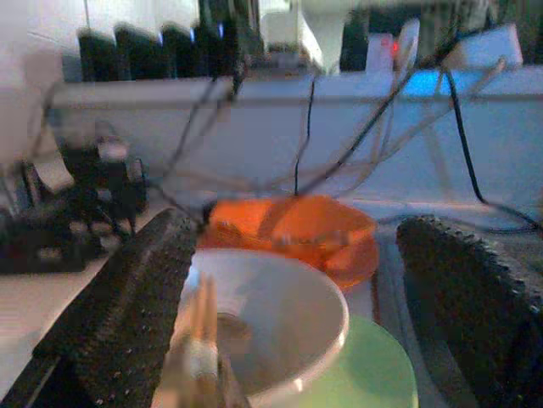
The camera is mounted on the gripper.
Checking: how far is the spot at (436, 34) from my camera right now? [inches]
about 20.4 inches
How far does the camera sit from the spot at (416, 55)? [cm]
about 49.2 centimeters
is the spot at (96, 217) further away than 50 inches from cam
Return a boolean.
false
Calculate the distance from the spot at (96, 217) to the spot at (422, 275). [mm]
about 558 millimeters
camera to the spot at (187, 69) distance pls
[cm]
about 63.8 centimeters
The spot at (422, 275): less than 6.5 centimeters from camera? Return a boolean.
false
